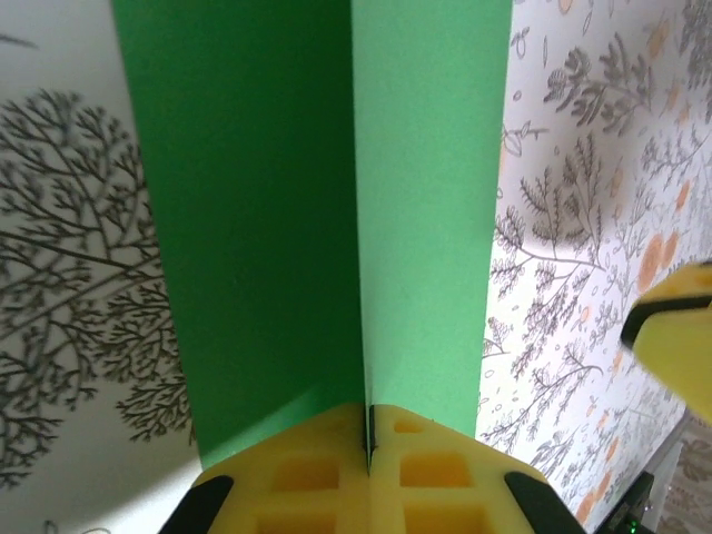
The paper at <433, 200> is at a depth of 11.6 cm.
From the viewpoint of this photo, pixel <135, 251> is 7.2 cm away.
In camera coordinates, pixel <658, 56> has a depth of 19.9 cm.
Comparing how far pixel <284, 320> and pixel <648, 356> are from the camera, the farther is pixel <648, 356>.
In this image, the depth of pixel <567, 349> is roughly 21.9 cm.
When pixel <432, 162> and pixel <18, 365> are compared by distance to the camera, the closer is pixel <18, 365>.
